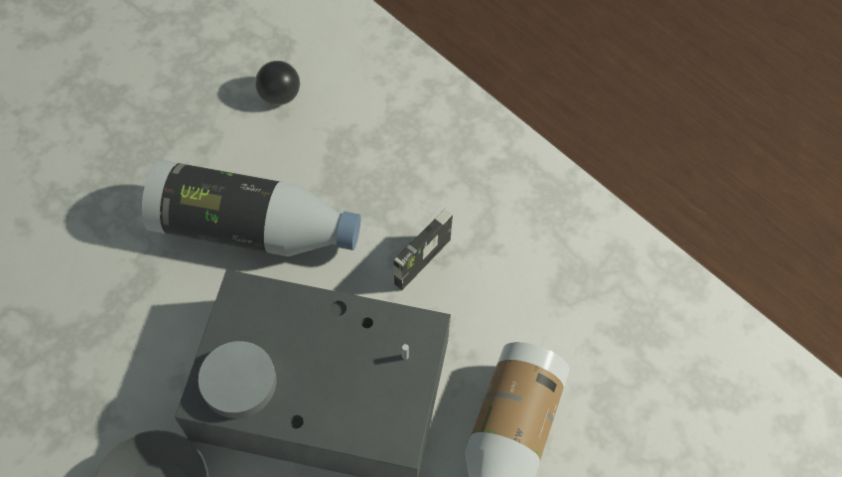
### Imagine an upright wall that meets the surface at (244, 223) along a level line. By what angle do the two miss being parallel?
About 44 deg

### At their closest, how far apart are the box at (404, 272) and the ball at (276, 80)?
About 18.5 cm

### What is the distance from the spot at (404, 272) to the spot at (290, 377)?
About 12.9 cm

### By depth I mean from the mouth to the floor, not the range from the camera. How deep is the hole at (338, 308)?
About 0.4 cm

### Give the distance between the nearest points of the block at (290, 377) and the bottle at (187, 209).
About 3.5 cm

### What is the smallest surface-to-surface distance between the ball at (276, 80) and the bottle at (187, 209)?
About 9.0 cm

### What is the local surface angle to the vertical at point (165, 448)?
About 37 deg

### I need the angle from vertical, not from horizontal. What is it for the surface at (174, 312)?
About 90 deg

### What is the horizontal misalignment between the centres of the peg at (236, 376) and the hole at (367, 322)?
About 10.2 cm

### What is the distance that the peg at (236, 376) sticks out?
About 1.3 cm

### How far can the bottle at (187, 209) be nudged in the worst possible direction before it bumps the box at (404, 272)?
About 3.8 cm

